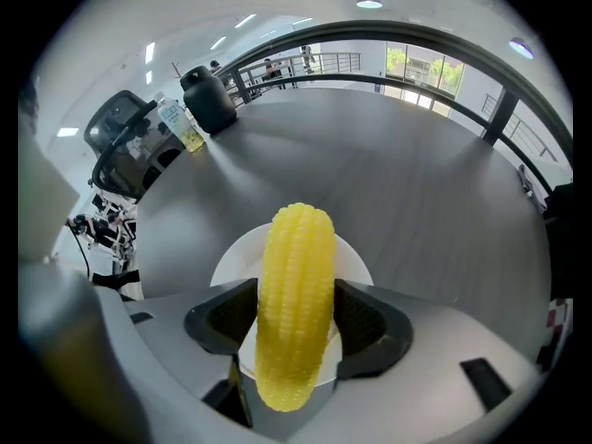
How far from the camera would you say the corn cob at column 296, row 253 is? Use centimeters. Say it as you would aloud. Eight centimetres.
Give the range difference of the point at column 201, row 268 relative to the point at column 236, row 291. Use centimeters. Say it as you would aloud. Nine centimetres.
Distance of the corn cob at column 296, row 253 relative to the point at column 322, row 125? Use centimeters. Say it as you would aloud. Twenty-six centimetres.
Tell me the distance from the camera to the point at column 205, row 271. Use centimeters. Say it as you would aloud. Fifteen centimetres.
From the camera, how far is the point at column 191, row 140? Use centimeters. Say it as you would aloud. Twenty-nine centimetres.
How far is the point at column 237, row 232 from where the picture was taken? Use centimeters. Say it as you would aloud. Sixteen centimetres.
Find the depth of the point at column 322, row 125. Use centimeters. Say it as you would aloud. Twenty-three centimetres.
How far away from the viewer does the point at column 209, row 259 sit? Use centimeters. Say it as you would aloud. Fifteen centimetres.
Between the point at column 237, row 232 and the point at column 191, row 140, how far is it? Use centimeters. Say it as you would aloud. Thirty-six centimetres.
